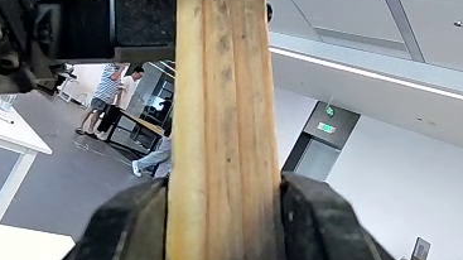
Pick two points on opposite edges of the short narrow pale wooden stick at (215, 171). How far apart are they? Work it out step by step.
Actual size ~ 2.5 cm
Edges: (173, 171), (278, 171)
Size in pixels = 278 - 173 = 105 px
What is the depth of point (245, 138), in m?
0.097
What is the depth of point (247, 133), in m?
0.097
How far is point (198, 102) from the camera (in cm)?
9.9
